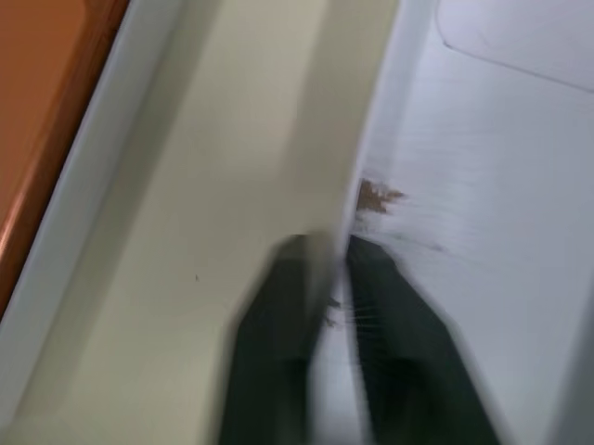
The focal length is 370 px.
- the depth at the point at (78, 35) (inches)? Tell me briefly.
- Relative to the camera, the point at (78, 35) sits at a depth of 3.5 in.
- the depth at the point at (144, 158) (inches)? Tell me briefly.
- Relative to the camera, the point at (144, 158) sits at a depth of 4.5 in.
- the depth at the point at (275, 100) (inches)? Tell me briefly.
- Relative to the camera, the point at (275, 100) sits at a depth of 4.6 in.
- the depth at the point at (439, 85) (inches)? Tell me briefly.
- Relative to the camera, the point at (439, 85) sits at a depth of 4.4 in.
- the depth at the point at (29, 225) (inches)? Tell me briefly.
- Relative to the camera, the point at (29, 225) sits at a depth of 3.5 in.
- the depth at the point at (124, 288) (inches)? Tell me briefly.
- Relative to the camera, the point at (124, 288) sits at a depth of 4.4 in.
